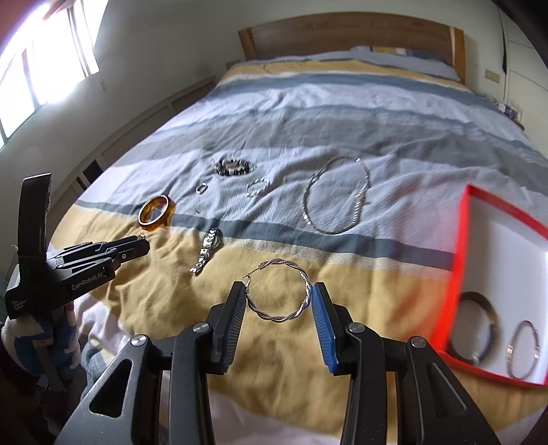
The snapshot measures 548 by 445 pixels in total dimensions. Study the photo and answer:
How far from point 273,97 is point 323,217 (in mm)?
634

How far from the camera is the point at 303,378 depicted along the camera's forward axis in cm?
13.8

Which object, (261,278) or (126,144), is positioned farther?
(126,144)

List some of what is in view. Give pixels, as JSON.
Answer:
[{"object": "red tray", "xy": [462, 240]}, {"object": "twisted hoop earring", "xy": [278, 293]}]

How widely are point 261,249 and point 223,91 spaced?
1226 mm

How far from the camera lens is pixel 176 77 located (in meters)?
1.290

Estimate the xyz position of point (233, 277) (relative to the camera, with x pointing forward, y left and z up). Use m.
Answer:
(0.214, 0.047, -0.046)

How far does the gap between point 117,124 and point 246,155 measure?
1363 mm

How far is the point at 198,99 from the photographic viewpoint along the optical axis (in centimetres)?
161.7

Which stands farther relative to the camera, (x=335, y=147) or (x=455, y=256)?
(x=335, y=147)

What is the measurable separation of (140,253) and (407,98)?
78.1 cm

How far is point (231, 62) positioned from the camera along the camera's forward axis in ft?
4.950

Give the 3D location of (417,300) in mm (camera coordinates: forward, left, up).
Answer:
(159, -129, -62)

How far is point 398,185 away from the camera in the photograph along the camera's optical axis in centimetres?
25.2

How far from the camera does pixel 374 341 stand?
0.223 ft

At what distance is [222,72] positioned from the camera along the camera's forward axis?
161.8 cm

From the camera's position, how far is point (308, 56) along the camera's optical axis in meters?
1.054

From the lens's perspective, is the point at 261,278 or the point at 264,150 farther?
the point at 264,150
